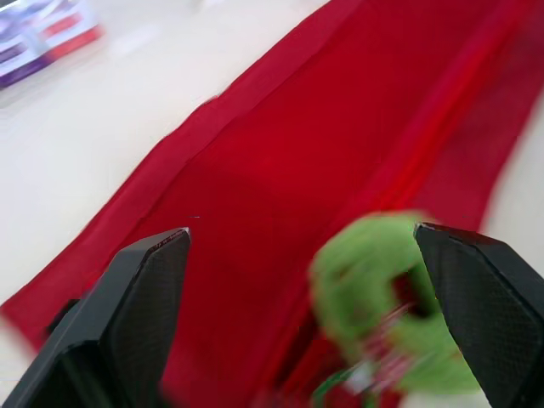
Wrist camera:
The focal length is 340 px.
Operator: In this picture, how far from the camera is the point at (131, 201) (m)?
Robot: Estimated at 0.205 meters.
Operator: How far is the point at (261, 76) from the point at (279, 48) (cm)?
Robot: Just about 3.8 centimeters.
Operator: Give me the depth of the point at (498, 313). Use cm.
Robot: Approximately 6.6 centimeters.
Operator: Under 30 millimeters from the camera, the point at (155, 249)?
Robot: no
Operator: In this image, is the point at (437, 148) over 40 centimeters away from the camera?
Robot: no
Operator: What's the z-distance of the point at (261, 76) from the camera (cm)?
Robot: It's 25.4 centimeters away.
